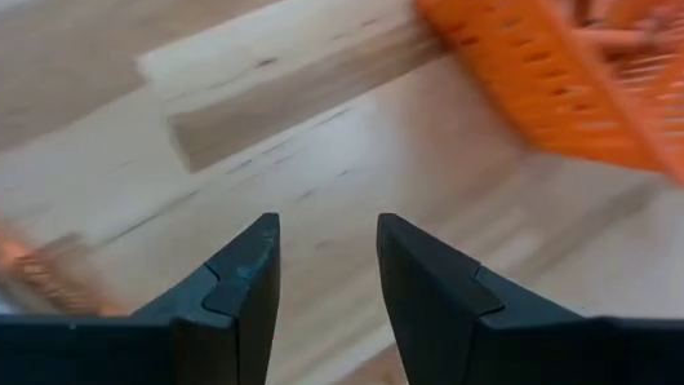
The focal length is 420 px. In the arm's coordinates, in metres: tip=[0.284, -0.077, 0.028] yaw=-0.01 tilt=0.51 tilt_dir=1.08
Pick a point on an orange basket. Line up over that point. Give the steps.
Orange basket: at (609, 109)
Where the gripper would land: (296, 227)
Gap right in the image ≈ 0.083 m
Gap up in the image ≈ 0.036 m
Image right, in the arm's axes = (cos(yaw), sin(yaw)) = (cos(-0.01), sin(-0.01)) = (1.000, -0.010)
Image up, in the arm's axes = (-sin(yaw), cos(yaw)) = (0.010, 1.000)
Move = gap right × image right + gap up × image up = 0.083 × (1.000, -0.010) + 0.036 × (0.010, 1.000) = (0.083, 0.035) m
New position = tip + move = (0.284, -0.077) + (0.083, 0.035) = (0.367, -0.042) m
Distance to move = √(0.083² + 0.035²) = 0.090 m
Lined up already (within 0.02 m)? 0.090 ≥ 0.02, so no
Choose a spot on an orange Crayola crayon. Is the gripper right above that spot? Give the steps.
Orange Crayola crayon: at (27, 277)
Where the gripper would land: (296, 227)
Gap right in the image ≈ -0.085 m
Gap up in the image ≈ -0.013 m
Image right, in the arm's axes = (cos(yaw), sin(yaw)) = (cos(-0.01), sin(-0.01)) = (1.000, -0.010)
Image up, in the arm's axes = (-sin(yaw), cos(yaw)) = (0.010, 1.000)
Move = gap right × image right + gap up × image up = -0.085 × (1.000, -0.010) + (-0.013) × (0.010, 1.000) = (-0.085, -0.012) m
New position = tip + move = (0.284, -0.077) + (-0.085, -0.012) = (0.199, -0.089) m
Distance to move = √((-0.085)² + (-0.012)²) = 0.086 m
Lined up (within 0.02 m)? 0.086 ≥ 0.02, so no
